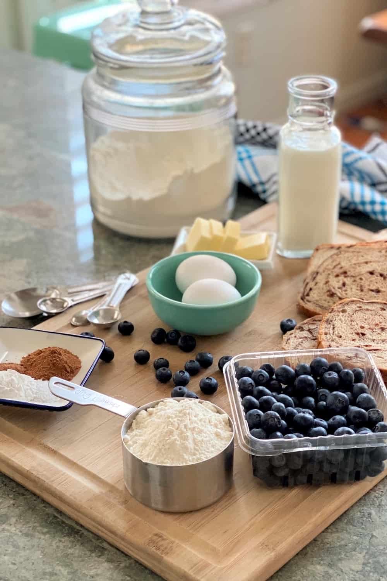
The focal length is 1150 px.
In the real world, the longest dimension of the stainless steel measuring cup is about 156mm.
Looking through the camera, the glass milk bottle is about 1154mm away.
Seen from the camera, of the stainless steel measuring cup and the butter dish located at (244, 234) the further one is the butter dish.
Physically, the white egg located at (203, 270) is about 54mm in length.
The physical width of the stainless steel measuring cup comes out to 92mm.
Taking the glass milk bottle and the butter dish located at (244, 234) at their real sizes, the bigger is the glass milk bottle.
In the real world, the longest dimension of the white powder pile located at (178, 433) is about 82mm.
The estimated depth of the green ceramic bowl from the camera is 1036mm.
